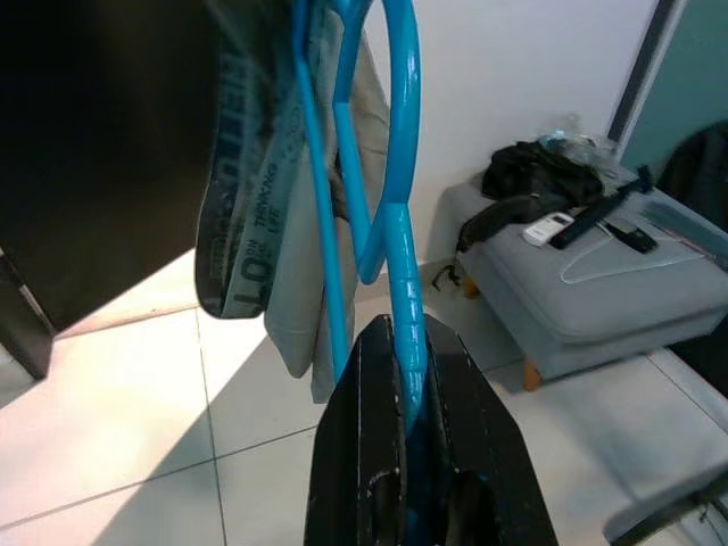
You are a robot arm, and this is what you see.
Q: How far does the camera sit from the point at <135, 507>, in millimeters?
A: 883 millimetres.
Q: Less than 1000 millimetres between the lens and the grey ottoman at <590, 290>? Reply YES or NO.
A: YES.
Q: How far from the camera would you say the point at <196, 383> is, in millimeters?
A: 1082 millimetres.
